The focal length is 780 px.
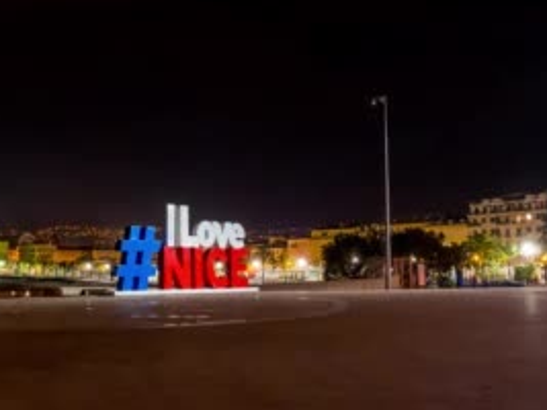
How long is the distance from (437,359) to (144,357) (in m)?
4.62

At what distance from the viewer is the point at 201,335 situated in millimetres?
16179

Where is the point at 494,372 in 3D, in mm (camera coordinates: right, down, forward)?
(3001, 2295, 10967)

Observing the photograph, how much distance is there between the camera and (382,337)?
16.0 meters

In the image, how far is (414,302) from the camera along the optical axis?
2901cm

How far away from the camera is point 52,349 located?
44.3ft

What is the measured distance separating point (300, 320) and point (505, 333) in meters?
5.43

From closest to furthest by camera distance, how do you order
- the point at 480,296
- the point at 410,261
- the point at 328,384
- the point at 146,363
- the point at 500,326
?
the point at 328,384
the point at 146,363
the point at 500,326
the point at 480,296
the point at 410,261

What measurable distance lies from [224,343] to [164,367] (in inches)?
131

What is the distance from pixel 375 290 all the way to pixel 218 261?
30.6ft

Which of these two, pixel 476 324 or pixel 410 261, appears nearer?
pixel 476 324

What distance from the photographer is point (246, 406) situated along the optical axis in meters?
8.30

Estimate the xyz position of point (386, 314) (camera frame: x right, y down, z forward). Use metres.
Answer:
(3.17, 3.15, 22.57)

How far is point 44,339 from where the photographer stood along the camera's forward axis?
15.3 metres

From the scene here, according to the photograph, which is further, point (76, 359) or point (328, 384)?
point (76, 359)

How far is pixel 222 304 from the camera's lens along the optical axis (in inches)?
1076

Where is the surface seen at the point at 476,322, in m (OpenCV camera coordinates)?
(4.86, 2.87, 19.36)

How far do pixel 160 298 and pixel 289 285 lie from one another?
44.1 feet

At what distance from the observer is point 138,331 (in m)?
17.1

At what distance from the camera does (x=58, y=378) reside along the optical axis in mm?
10185

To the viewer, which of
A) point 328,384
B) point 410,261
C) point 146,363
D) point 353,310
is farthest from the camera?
point 410,261

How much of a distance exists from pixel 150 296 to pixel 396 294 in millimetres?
11355

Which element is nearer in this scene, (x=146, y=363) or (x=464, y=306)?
(x=146, y=363)
